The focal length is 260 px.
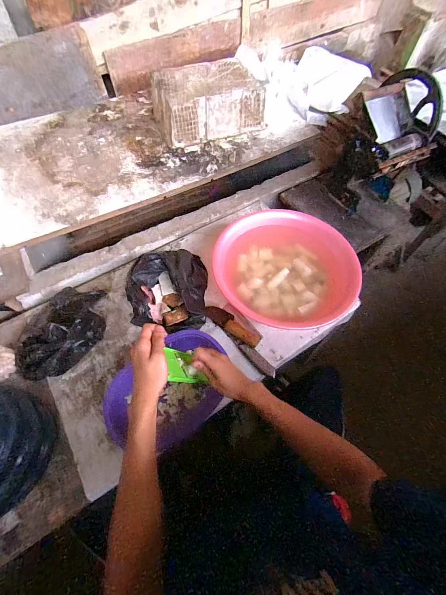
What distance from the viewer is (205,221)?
3.152ft

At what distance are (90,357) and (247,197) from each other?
77.5cm

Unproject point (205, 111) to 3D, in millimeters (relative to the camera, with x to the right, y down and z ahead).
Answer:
(-72, -756, 1053)

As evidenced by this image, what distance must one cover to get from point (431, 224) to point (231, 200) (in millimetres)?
1050

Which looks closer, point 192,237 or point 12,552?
point 12,552

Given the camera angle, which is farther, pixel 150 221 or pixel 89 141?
pixel 150 221

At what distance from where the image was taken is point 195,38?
4.435 ft

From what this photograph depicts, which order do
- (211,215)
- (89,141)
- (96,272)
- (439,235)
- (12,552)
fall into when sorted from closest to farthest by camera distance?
(12,552) < (96,272) < (211,215) < (89,141) < (439,235)

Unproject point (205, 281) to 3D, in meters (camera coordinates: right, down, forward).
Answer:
(-0.056, -0.052, 0.821)

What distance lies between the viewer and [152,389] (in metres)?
0.414

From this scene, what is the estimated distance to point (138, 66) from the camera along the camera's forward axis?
1.295m

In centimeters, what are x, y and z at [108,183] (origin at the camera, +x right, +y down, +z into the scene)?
(-43.7, -43.7, 99.3)

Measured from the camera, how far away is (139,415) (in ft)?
1.297

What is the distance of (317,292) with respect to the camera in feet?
2.472

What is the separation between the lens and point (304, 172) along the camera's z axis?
1117 mm

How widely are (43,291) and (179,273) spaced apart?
1.530 ft

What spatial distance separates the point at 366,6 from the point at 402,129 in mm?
1728

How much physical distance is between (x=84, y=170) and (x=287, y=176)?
0.822 meters

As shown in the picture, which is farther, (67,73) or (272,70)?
(272,70)

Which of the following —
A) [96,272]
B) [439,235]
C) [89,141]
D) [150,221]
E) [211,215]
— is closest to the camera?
[96,272]

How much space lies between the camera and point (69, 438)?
0.618 metres

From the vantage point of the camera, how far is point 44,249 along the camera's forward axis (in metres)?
1.028

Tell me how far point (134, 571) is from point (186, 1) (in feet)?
6.411
